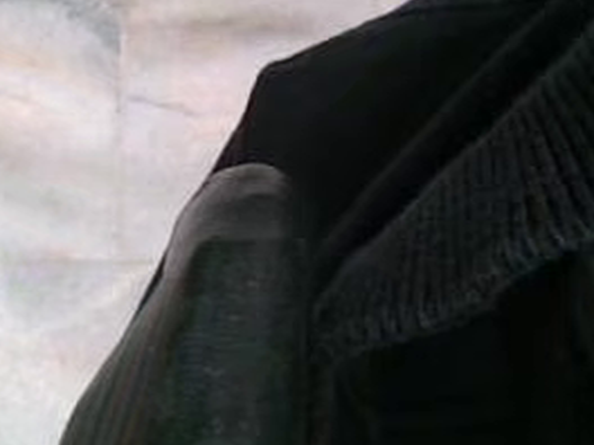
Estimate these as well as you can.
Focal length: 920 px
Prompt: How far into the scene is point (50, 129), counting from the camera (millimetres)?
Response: Depth: 895 mm.

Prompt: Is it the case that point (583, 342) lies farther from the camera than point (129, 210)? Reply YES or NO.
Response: NO

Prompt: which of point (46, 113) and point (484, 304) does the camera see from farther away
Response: I think point (46, 113).

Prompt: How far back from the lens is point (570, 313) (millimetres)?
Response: 63 mm or so.

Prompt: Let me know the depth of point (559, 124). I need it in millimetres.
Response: Point (559, 124) sits about 68 mm away.

